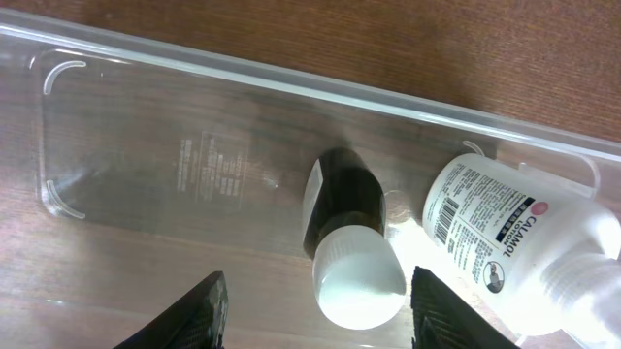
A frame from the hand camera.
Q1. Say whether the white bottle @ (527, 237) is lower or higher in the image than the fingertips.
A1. In the image, the white bottle @ (527, 237) appears higher than the fingertips.

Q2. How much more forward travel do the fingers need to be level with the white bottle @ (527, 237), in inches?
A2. 1.4 in or so.

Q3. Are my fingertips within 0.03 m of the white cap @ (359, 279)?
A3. yep

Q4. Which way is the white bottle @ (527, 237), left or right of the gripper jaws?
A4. My answer: right.

